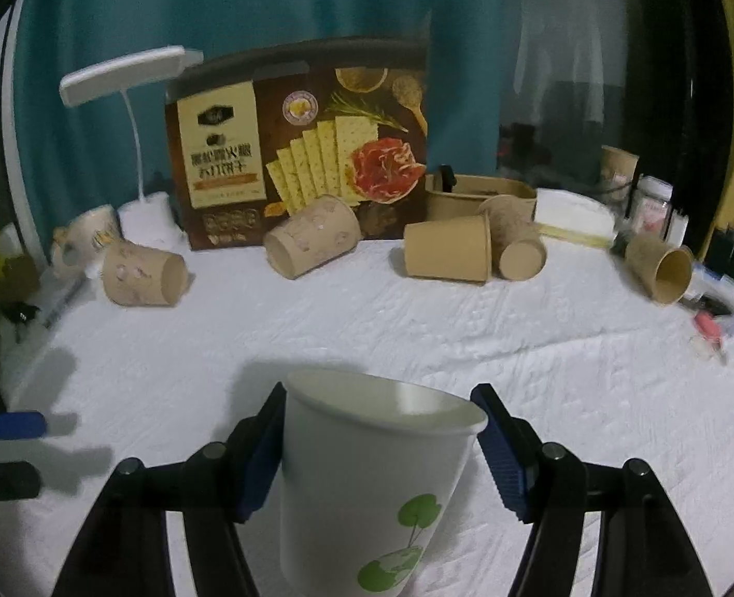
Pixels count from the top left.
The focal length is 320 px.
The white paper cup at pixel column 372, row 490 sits 7 cm from the camera.
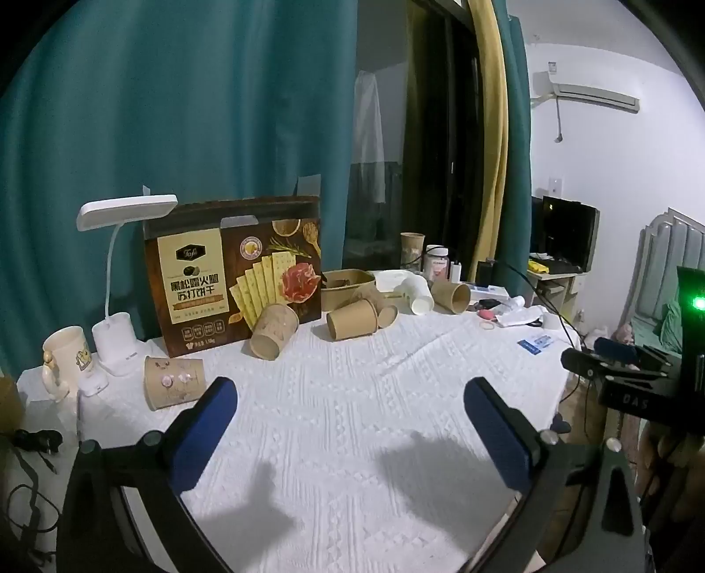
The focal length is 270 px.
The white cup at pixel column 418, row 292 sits 61 cm from the camera.
